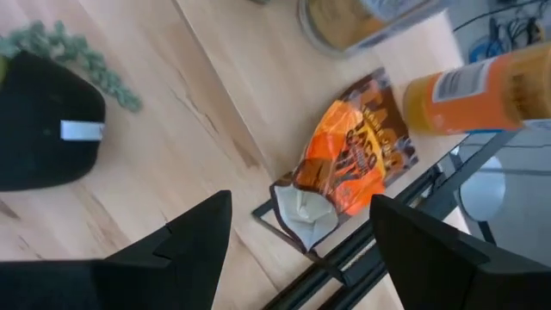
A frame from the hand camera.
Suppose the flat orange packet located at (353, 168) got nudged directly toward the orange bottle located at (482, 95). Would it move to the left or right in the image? right
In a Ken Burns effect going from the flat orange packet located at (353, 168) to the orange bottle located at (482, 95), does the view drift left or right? right
